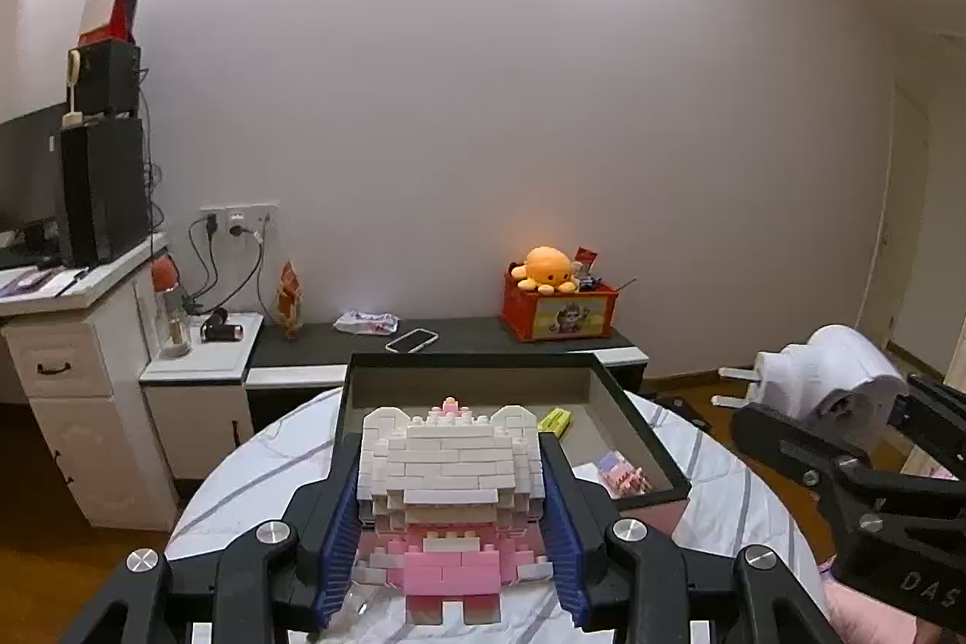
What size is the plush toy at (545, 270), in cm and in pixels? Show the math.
Real size: about 18.6 cm
Edges: (511, 274), (572, 267)
Apparent size = sqrt((572 - 511)^2 + (274 - 267)^2) = 61 px
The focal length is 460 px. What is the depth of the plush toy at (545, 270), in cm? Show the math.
Depth = focal length * real size / apparent size = 460 * 18.6 / 61 = 140.3 cm
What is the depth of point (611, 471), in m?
0.345
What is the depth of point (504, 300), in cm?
153.2
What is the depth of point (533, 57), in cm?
122.5
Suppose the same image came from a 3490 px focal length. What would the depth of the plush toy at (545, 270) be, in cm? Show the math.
Depth = focal length * real size / apparent size = 3490 * 18.6 / 61 = 1064.2 cm
